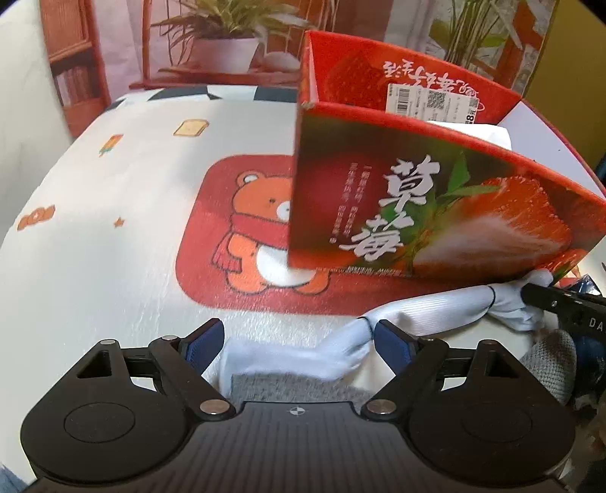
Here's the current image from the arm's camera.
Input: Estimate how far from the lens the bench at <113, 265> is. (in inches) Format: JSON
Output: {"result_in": 7.8}
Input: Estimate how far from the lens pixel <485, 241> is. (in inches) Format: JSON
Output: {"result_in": 6.7}
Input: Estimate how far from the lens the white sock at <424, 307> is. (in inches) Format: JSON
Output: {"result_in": 6.1}
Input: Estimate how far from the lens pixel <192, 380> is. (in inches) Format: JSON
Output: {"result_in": 2.8}
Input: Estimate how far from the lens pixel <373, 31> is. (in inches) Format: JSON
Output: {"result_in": 16.9}
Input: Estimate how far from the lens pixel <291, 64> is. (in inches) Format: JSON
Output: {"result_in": 19.9}
